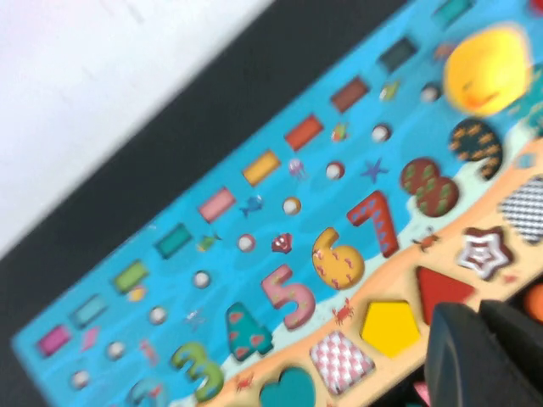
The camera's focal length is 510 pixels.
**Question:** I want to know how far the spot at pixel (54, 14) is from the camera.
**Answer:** About 0.373 m.

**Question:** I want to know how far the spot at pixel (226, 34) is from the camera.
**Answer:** About 0.369 m.

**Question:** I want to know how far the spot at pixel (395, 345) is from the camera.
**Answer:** About 0.326 m.

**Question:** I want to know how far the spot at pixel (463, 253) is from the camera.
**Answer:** About 0.327 m.

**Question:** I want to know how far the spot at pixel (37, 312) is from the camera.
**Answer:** About 0.369 m.

